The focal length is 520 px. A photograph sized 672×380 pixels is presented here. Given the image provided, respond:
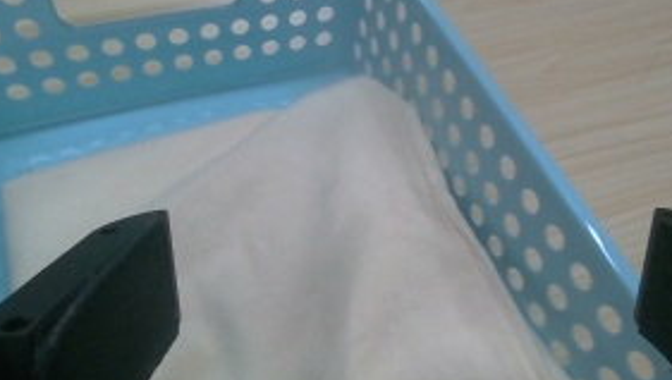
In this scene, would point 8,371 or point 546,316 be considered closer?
point 8,371

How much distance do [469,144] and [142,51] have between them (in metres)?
0.16

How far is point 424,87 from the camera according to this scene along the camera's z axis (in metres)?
0.23

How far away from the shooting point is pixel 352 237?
0.20 metres

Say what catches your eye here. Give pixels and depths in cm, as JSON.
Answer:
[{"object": "basket wall", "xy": [147, 44], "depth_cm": 24.9}, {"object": "cloth", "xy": [350, 307], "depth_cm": 19.2}]

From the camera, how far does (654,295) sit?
0.09 meters

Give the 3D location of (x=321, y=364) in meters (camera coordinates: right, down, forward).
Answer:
(-0.005, 0.058, 0.173)

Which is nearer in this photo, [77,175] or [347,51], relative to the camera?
[77,175]

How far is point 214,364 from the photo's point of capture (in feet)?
0.56

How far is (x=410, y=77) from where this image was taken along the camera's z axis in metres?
0.23

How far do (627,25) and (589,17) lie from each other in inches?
1.11

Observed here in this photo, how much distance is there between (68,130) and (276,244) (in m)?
0.14

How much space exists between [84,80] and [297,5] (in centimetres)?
10.8

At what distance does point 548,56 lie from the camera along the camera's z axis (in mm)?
332

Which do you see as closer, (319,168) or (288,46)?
(319,168)

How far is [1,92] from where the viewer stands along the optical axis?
9.40 inches

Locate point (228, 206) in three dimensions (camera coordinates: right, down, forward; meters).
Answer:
(-0.041, 0.006, 0.200)

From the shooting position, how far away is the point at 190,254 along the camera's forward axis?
0.19m
